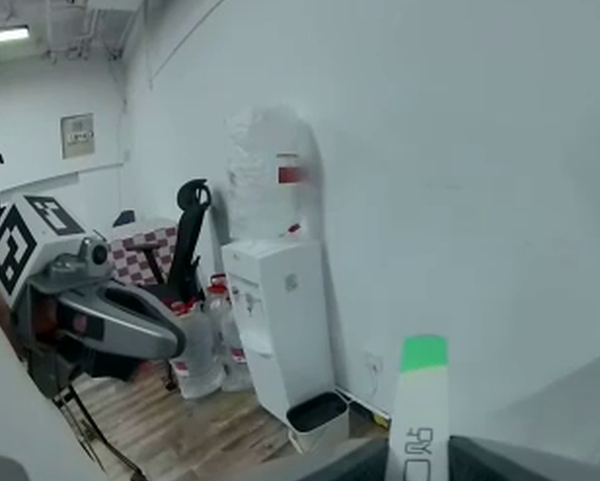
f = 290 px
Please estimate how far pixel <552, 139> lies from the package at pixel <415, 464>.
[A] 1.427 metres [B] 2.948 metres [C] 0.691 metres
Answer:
[C]
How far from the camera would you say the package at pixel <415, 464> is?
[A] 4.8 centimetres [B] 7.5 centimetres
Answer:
[B]
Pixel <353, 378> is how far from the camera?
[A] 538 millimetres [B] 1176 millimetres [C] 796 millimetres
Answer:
[B]
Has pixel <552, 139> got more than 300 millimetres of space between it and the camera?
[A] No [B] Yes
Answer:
[B]
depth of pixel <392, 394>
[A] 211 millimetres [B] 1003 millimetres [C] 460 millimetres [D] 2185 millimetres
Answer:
[B]
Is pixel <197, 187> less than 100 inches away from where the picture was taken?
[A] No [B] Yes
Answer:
[B]
